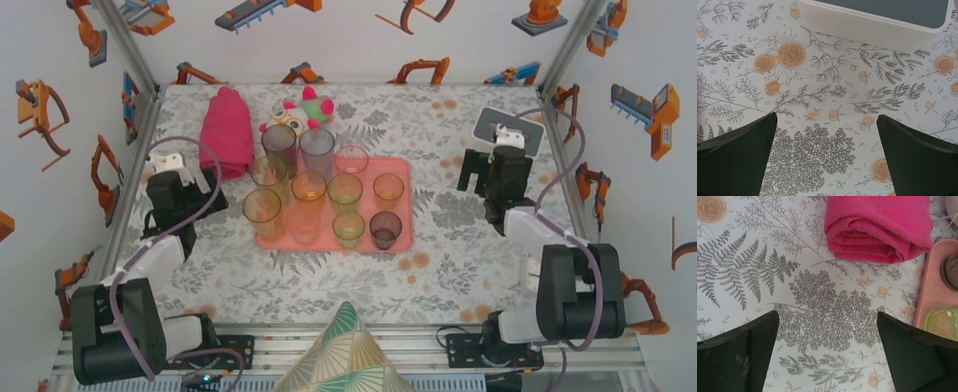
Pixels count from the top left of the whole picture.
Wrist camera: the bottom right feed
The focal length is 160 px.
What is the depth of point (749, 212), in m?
0.213
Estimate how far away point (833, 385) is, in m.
0.198
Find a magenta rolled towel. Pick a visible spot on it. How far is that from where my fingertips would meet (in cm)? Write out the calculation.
Where the fingertips would meet: at (827, 314), depth ≈ 14.9 cm
Magenta rolled towel: at (878, 229), depth ≈ 15.6 cm
Ahead = object depth - fingertip depth = 15.6 - 14.9 = 0.7 cm
Right of the fingertips ≈ 5.0 cm
Down from the fingertips ≈ -8.3 cm
Total distance = sqrt(ahead^2 + right^2 + down^2) = sqrt(0.7^2 + 5.0^2 + (-8.3)^2) = 9.7 cm
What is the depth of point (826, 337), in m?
0.205
